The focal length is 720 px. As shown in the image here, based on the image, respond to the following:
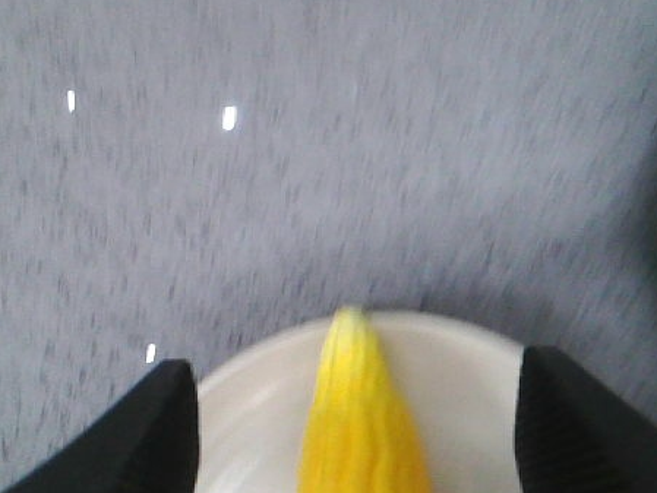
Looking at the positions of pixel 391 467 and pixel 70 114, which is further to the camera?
pixel 70 114

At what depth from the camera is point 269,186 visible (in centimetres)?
30.1

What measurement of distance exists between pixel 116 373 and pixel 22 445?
1.67 inches

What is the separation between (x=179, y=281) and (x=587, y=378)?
0.211 meters

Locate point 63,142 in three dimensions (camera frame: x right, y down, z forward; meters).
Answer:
(-0.116, -0.046, 0.324)

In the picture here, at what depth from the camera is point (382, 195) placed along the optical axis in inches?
11.53

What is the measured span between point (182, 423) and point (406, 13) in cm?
26.2

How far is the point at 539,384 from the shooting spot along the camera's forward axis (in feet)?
0.349

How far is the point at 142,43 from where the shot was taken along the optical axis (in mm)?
337

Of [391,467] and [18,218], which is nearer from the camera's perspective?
[391,467]

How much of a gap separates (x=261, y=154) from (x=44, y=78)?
0.112 metres

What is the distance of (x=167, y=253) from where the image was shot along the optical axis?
0.298 meters

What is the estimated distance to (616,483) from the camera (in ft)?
0.268

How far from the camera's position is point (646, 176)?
287 mm

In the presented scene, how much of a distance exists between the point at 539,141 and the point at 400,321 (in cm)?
10.4

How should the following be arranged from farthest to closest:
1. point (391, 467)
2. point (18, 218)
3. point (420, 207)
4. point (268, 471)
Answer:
1. point (18, 218)
2. point (420, 207)
3. point (268, 471)
4. point (391, 467)

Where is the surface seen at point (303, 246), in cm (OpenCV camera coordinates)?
(-1.0, 0.0, 28.8)

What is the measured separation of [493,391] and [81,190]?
18.9cm

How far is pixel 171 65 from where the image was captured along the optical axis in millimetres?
331

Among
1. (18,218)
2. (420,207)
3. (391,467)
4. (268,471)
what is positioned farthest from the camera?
(18,218)

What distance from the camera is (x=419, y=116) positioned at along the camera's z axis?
0.306 m

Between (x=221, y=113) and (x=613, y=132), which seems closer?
(x=613, y=132)

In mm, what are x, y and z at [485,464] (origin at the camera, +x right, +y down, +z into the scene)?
(53, 74, 249)
